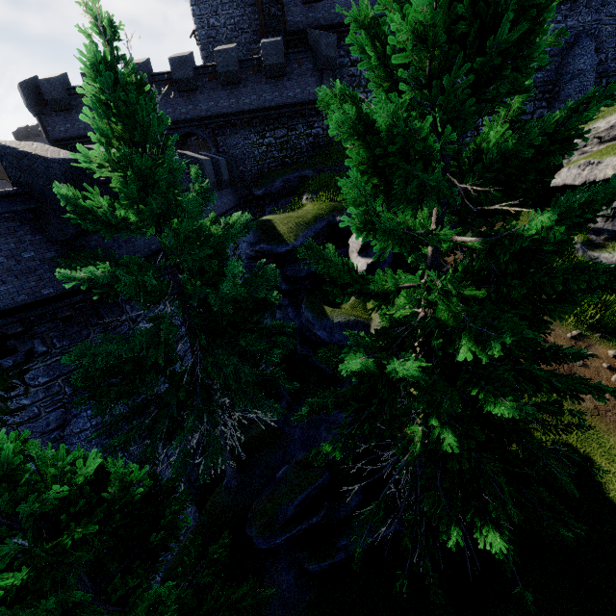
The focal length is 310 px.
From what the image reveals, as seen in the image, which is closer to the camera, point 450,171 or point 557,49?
point 450,171

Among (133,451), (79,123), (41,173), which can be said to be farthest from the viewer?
(79,123)

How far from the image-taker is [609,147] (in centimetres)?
1074

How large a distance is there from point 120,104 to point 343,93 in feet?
17.2

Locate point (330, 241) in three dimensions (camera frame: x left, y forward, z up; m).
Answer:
(-1.13, 15.45, 3.36)

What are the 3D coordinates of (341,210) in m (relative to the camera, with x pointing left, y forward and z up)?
(-1.71, 15.91, 5.05)

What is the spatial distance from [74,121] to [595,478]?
32149 mm

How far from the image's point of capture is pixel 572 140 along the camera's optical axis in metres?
3.47

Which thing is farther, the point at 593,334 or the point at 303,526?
the point at 593,334

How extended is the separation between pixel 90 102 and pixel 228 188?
16444 millimetres

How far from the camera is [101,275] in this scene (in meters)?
5.64

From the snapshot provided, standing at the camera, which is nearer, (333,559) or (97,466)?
(97,466)

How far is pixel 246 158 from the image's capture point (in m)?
22.9

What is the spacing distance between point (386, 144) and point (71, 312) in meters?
9.25

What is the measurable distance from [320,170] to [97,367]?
58.8ft

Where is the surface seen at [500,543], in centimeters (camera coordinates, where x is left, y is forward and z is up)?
(-229, 365, -279)

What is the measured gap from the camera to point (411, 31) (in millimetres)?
2896

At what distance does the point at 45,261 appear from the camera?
306 inches

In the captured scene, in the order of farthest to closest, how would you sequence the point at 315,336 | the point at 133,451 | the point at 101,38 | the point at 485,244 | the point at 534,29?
the point at 315,336, the point at 133,451, the point at 101,38, the point at 485,244, the point at 534,29

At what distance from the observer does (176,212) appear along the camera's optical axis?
6.29 meters

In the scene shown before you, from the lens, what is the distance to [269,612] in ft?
25.6

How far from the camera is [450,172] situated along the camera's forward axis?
4.62 metres

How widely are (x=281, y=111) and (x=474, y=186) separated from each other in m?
21.1
